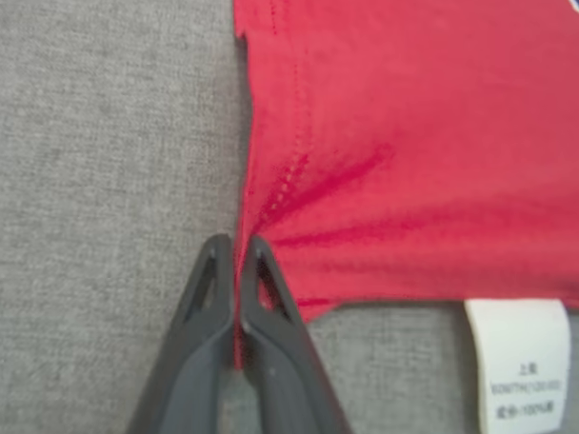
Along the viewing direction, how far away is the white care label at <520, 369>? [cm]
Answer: 10.8 cm
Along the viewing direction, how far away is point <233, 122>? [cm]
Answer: 12.1 cm
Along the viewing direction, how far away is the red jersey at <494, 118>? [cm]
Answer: 14.2 cm
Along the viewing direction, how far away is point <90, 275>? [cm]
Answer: 9.7 cm
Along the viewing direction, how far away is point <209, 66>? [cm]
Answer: 12.8 cm
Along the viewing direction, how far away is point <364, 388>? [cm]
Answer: 10.3 cm
